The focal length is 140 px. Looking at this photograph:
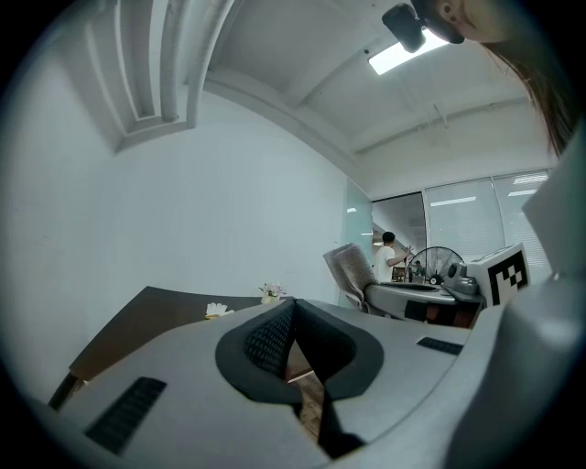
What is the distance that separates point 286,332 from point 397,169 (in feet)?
10.63

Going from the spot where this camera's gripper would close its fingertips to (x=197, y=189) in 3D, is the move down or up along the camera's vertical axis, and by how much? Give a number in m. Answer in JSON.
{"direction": "up", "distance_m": 0.404}

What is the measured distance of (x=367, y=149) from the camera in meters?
2.63

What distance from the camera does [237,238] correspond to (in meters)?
1.09

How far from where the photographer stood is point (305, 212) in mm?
1573

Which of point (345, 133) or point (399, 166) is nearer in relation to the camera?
point (399, 166)

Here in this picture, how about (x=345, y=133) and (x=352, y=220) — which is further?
(x=345, y=133)

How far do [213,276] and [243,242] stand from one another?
1.177 ft

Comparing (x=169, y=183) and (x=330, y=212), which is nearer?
(x=169, y=183)

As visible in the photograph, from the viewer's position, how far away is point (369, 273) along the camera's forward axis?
5.99 inches

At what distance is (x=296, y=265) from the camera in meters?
1.43

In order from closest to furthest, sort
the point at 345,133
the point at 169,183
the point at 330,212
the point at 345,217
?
the point at 169,183 < the point at 330,212 < the point at 345,217 < the point at 345,133

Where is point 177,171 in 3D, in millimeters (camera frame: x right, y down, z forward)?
(-914, -482, 823)

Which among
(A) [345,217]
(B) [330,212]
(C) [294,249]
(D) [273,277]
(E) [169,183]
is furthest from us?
(A) [345,217]

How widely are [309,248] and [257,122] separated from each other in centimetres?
156.7

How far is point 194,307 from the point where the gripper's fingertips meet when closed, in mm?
872

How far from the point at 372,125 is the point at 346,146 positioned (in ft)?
2.32

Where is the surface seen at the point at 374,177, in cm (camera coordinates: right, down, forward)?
(165.8, -120.7, 258.7)

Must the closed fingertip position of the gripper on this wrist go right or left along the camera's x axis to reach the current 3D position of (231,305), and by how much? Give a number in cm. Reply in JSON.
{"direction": "left", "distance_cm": 43.7}

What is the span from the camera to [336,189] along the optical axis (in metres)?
2.00

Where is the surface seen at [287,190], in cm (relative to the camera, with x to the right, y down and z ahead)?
(-8.3, -47.5, 144.8)

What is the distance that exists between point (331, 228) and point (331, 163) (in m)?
1.06

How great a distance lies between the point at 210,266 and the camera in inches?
37.15

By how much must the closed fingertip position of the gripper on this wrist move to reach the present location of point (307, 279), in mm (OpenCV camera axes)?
(121, 457, 1386)

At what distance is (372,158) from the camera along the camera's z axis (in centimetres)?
260.0

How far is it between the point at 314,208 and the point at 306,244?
1.516ft

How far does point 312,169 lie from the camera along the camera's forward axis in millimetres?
1719
